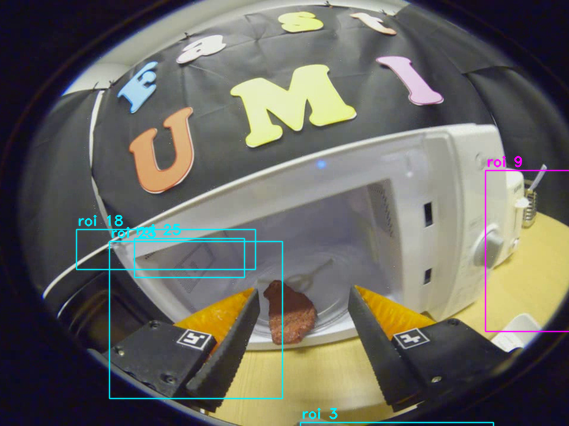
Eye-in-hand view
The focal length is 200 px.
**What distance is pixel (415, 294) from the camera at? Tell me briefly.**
Roughly 0.157 m from the viewpoint.

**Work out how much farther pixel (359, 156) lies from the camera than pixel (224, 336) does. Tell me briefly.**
I'd say 0.028 m.

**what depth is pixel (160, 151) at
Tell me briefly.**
It's about 0.561 m away.

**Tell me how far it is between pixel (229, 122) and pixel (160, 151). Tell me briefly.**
Best guess: 0.290 m.

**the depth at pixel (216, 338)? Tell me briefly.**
It's 0.073 m away.

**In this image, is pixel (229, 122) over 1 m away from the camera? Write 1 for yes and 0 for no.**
0

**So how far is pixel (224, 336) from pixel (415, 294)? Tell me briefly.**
Roughly 0.198 m in a straight line.

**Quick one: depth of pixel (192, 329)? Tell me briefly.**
Maybe 0.077 m.

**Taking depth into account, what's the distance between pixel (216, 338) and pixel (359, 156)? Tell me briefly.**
~0.141 m

